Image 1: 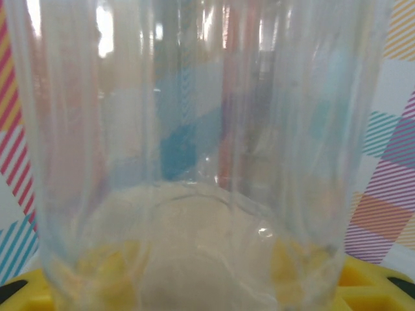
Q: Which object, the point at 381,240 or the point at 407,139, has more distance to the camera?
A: point at 381,240
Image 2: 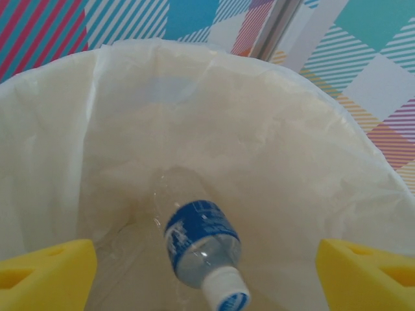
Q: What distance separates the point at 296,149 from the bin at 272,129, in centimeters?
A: 2.9
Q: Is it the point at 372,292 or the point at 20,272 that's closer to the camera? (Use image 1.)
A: point at 372,292
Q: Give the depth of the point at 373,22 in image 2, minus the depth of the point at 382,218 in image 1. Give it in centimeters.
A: -13.1
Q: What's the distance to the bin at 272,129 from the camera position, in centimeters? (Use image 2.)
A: 23.6
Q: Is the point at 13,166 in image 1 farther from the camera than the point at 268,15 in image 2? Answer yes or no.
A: No.
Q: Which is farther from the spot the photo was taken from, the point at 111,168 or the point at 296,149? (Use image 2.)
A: point at 111,168
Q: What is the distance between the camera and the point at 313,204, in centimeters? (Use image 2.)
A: 22.6
